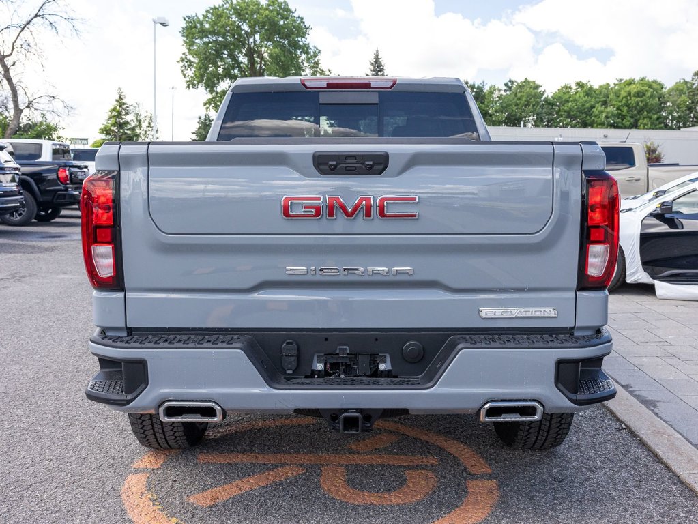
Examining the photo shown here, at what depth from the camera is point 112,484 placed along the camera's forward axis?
3543 millimetres

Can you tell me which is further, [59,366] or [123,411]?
[59,366]

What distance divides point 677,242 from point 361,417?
6721 millimetres

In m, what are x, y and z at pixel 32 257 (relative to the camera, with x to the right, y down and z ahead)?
(-5.60, -0.08, 12.45)

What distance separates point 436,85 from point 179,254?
2.47 m

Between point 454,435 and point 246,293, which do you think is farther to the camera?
point 454,435

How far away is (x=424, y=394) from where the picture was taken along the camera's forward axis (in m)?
3.04

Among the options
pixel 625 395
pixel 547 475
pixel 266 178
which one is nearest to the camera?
pixel 266 178

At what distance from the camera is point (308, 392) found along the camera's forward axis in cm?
305

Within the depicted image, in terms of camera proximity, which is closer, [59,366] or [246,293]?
[246,293]

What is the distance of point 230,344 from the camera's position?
3.05 meters

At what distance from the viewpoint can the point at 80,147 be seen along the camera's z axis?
29.4 m

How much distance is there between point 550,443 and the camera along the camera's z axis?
3.84 m

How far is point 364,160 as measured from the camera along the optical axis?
9.91ft

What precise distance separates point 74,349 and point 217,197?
12.9 ft

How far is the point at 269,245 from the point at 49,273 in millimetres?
8810

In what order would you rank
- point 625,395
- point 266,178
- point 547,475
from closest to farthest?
point 266,178 → point 547,475 → point 625,395

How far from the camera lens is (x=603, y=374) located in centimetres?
324

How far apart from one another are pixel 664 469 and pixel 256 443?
89.1 inches

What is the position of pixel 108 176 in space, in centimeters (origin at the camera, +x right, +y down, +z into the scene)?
(-103, -37, 301)

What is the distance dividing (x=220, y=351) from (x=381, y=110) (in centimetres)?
231

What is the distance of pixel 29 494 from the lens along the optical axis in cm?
342

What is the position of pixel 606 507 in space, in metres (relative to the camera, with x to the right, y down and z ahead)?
(1.23, 1.17, 3.36)
